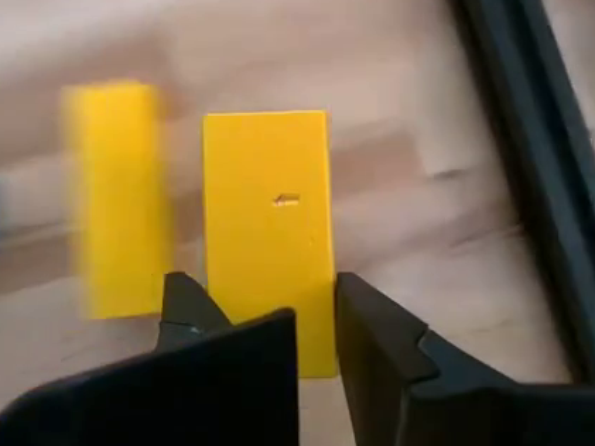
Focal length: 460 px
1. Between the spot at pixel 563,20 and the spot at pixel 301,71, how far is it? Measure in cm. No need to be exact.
About 10 cm
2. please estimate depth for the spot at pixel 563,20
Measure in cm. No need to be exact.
About 17 cm
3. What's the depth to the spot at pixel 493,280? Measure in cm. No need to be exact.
About 17 cm
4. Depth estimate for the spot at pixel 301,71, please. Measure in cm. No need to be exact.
About 17 cm
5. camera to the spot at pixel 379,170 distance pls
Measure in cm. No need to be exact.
About 17 cm
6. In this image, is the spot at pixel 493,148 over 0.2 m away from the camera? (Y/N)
N
